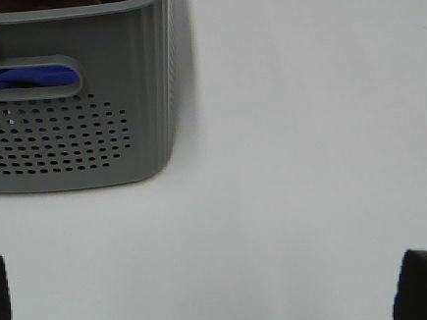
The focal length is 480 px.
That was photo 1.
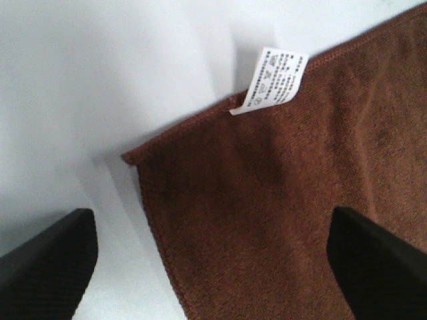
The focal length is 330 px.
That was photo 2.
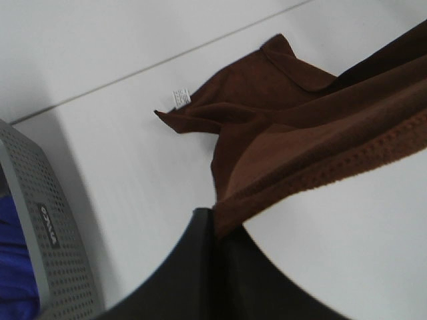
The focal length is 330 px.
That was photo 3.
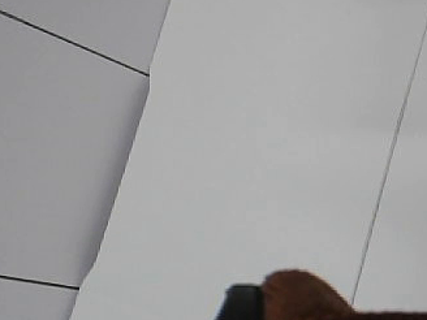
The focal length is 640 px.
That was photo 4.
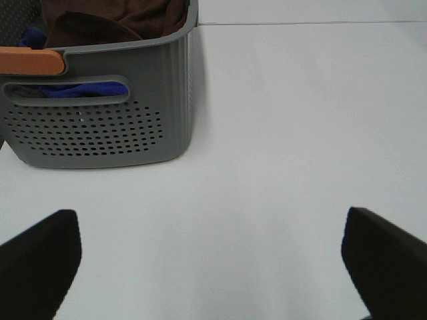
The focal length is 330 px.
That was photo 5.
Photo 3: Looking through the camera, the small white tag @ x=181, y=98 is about 53.6 cm away.
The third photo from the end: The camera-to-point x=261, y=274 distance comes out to 7.5 cm.
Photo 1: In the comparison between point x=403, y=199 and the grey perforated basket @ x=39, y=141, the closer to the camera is the grey perforated basket @ x=39, y=141.
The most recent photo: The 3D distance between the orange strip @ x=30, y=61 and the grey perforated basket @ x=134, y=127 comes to 12.7 cm.
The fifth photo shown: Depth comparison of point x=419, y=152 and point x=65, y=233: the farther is point x=419, y=152.
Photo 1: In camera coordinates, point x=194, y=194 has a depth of 44.8 cm.
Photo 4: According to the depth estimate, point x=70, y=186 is 112.4 cm from the camera.
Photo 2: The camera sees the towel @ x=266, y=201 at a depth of 15.4 cm.
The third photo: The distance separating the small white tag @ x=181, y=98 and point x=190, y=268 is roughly 47.2 cm.
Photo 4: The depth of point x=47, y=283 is 112.6 cm.
